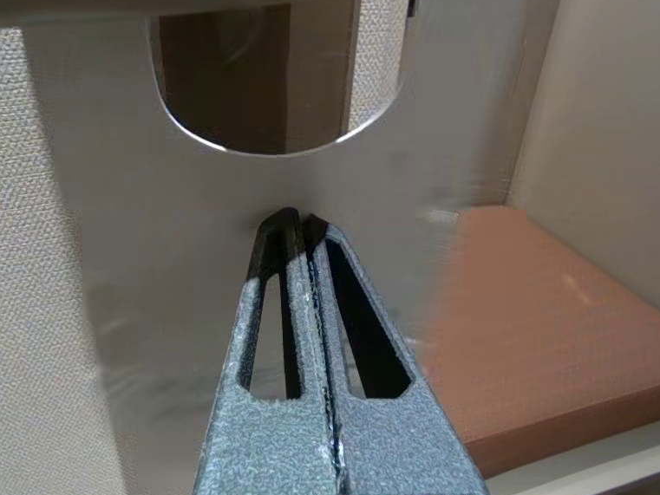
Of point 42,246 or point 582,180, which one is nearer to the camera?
point 42,246

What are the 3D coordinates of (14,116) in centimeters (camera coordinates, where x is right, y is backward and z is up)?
(-7.8, -13.2, 3.3)

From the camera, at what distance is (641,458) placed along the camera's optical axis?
0.74 meters

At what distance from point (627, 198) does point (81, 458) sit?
856mm

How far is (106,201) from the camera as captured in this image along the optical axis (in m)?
0.14

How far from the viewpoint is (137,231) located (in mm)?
147

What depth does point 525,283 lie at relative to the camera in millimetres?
864

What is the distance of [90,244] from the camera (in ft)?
0.50

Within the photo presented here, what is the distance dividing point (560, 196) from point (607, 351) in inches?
12.14

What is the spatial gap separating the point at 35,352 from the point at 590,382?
2.219 ft

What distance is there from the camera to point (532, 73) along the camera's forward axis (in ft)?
3.15

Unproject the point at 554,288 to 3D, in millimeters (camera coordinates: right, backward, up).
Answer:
(318, -864, -58)

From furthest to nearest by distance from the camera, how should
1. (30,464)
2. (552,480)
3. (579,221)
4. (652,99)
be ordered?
(579,221) → (652,99) → (552,480) → (30,464)

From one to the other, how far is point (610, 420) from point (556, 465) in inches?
3.37

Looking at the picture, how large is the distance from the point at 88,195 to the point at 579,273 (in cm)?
87.8

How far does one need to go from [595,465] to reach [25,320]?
72.6cm

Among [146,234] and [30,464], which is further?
[30,464]

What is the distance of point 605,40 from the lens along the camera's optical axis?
0.85 m

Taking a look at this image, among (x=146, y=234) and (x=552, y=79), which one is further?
(x=552, y=79)

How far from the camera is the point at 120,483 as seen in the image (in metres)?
0.22

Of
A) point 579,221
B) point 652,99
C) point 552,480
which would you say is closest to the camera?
point 552,480

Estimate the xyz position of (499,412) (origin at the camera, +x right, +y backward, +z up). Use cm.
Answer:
(18.3, -65.0, -18.1)

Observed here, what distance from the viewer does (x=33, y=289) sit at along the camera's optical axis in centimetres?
16.0
